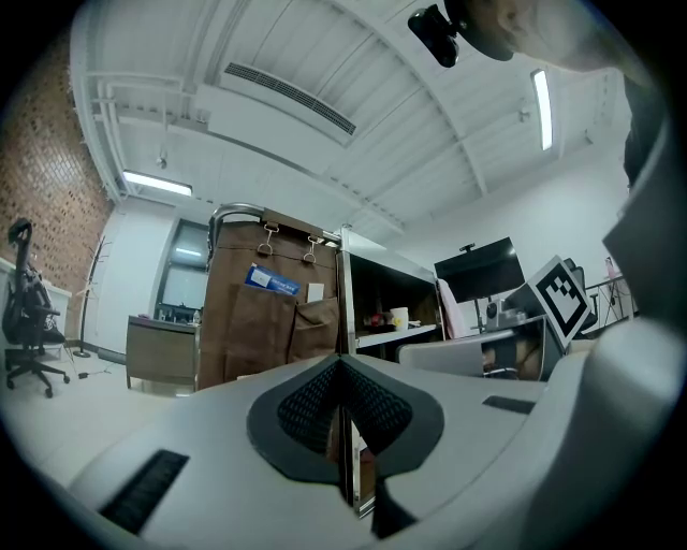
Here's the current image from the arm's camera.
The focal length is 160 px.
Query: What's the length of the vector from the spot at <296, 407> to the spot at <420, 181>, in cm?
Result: Around 333.0 centimeters.
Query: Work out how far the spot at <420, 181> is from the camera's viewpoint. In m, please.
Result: It's about 2.522 meters away.
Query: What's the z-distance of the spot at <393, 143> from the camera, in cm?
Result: Its depth is about 186.8 centimeters.
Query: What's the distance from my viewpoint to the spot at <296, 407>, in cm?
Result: Looks like 6.2 centimeters.
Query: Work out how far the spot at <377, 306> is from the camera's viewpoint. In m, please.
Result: It's about 1.185 meters away.
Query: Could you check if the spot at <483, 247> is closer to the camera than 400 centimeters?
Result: Yes
